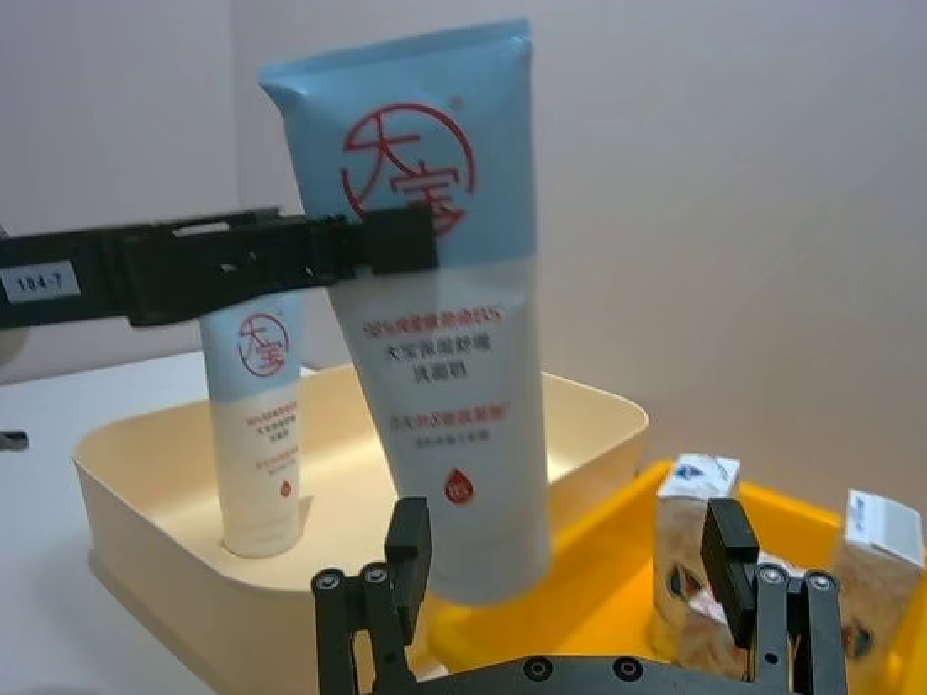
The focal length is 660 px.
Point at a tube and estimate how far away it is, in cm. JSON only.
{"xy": [407, 122], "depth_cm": 16.9}
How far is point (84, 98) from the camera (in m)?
0.665
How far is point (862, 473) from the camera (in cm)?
44.8
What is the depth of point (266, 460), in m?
0.405
